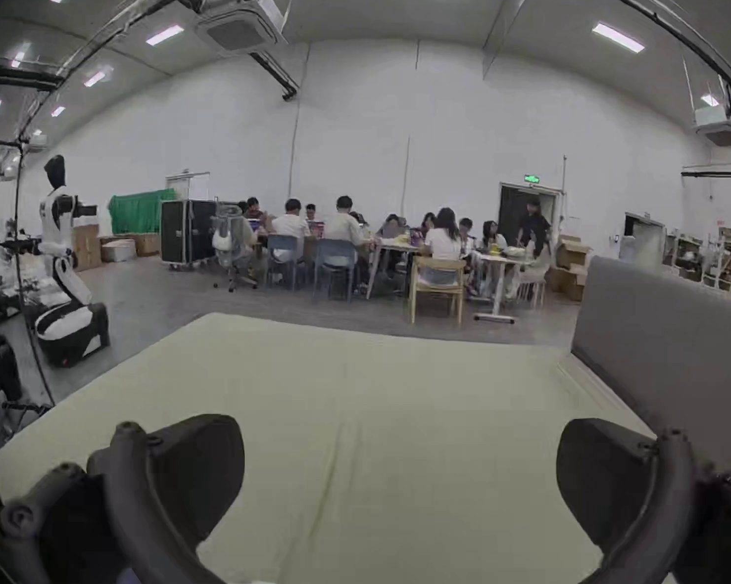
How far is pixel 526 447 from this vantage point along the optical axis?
0.609 meters

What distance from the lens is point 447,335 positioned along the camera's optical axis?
266.5 cm

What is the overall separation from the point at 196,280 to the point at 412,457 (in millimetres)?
4587

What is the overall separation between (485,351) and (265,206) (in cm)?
611.0

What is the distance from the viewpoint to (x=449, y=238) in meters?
2.745

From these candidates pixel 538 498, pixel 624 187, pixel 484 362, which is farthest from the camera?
pixel 624 187

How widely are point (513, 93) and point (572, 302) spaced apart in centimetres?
476.2

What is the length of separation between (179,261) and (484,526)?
5.578 m

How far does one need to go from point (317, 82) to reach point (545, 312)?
21.569 feet

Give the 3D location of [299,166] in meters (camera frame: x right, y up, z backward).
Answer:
(-1.531, 2.748, -5.780)

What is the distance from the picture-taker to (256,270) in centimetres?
423.5

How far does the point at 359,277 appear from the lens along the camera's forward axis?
12.203 ft

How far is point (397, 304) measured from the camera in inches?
142.85

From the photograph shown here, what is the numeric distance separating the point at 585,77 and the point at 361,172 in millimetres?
6264

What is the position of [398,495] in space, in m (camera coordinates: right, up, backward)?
(0.057, -0.442, -0.507)

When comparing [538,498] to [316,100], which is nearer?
[538,498]

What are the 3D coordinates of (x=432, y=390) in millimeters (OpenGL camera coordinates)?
(225, -343, -911)

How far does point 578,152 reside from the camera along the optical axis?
4689mm

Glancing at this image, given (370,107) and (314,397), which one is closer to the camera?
(314,397)

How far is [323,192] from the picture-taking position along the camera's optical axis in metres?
5.844

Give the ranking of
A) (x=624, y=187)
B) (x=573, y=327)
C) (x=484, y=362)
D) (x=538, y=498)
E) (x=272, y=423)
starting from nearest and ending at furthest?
(x=538, y=498), (x=272, y=423), (x=484, y=362), (x=573, y=327), (x=624, y=187)

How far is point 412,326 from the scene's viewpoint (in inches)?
114.30

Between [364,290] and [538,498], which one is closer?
[538,498]
